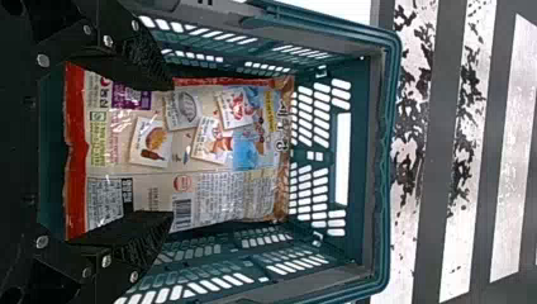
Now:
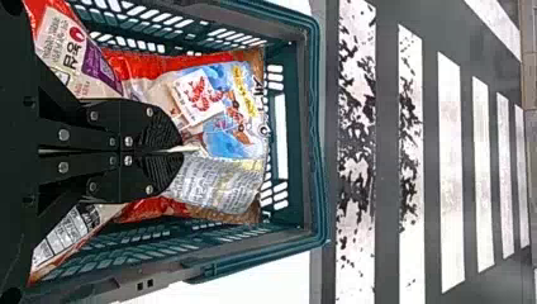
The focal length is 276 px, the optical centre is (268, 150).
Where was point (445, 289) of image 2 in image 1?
[494, 278]
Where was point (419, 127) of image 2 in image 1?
[482, 104]
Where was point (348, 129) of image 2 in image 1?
[399, 107]
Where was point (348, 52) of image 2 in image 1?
[405, 20]
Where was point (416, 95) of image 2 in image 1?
[481, 67]
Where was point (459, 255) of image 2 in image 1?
[514, 244]
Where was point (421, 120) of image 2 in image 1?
[484, 97]
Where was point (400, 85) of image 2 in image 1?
[464, 56]
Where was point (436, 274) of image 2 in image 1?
[485, 261]
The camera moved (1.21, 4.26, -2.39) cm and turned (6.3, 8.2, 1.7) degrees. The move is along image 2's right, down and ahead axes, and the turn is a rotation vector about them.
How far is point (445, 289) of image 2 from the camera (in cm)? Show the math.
Match in image 1: (494, 278)
Lens distortion: small
Without the rotation = (494, 278) rotated by (-6.3, -8.2, -1.7) degrees = (448, 295)
Disparity in y = 295 - 289 = 6 px, too small to triangulate
Depth by eye ≈ 248.3 cm
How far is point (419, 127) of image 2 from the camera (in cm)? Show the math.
Match in image 1: (482, 104)
Lens distortion: small
Without the rotation = (482, 104) rotated by (-6.3, -8.2, -1.7) degrees = (422, 132)
Disparity in y = 132 - 127 = 5 px, too small to triangulate
Depth by eye ≈ 232.1 cm
